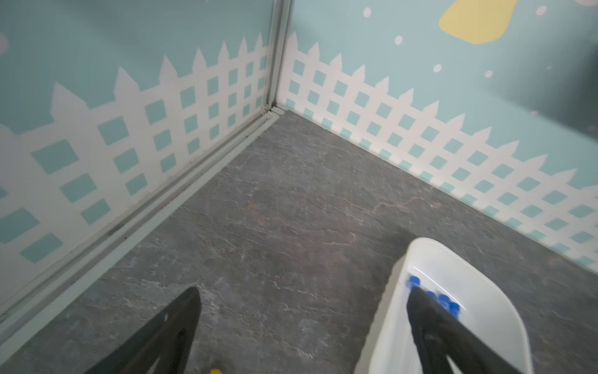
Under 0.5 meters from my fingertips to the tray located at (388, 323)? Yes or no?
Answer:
Yes
